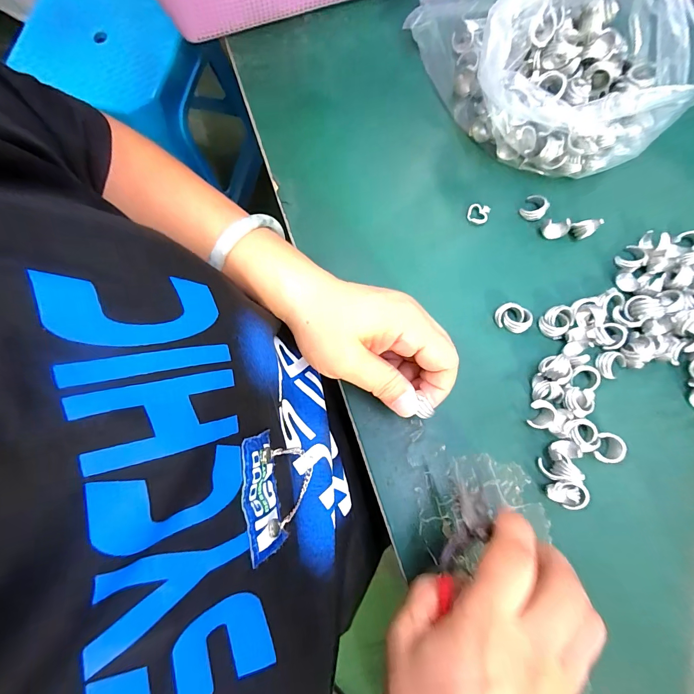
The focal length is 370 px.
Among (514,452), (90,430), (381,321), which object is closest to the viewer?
(90,430)

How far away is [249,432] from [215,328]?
0.048 meters

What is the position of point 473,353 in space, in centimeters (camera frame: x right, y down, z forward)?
(9.3, 0.5, 27.1)

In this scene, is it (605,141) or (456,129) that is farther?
(456,129)

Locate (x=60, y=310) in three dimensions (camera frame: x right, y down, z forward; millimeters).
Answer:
(-89, -11, 112)

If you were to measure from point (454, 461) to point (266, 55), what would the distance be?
0.379m

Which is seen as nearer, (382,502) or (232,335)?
(232,335)

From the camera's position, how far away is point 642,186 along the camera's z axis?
12.17 inches

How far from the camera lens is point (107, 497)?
111mm

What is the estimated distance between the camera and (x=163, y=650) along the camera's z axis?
117 millimetres

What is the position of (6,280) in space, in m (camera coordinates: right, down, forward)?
(-0.100, -0.019, 0.106)

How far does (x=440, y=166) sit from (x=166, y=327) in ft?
0.869

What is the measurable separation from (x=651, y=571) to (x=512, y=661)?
14.9cm

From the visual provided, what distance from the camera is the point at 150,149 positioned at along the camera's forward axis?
24.5 centimetres

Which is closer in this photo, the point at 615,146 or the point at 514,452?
the point at 514,452

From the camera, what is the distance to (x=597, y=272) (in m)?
0.286

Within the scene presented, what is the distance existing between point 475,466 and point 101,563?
22.0 centimetres

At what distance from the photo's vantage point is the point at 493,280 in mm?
282

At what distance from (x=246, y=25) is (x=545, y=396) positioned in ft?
1.295

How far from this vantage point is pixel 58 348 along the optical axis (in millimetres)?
111

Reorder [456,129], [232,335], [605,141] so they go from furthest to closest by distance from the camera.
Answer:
[456,129] → [605,141] → [232,335]

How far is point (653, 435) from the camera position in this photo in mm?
261

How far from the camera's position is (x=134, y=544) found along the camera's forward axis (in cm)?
11.1
